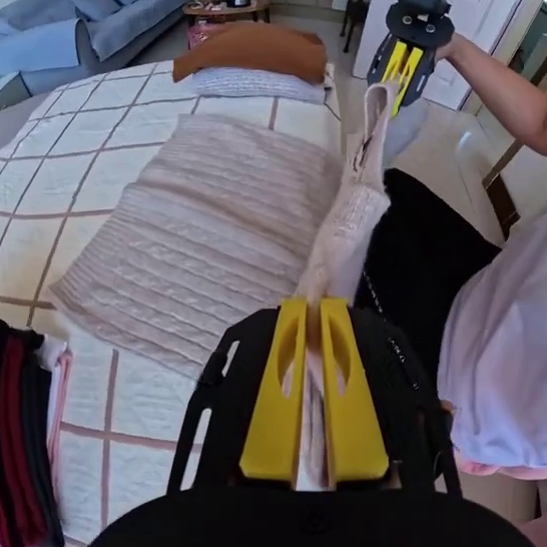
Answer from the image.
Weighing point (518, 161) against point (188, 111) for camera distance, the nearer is point (188, 111).
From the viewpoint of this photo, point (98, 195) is 50.0 centimetres away.
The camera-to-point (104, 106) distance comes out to 65.3 centimetres.
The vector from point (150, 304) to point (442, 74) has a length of 248.3 centimetres.
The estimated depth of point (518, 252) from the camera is 33.0 centimetres.
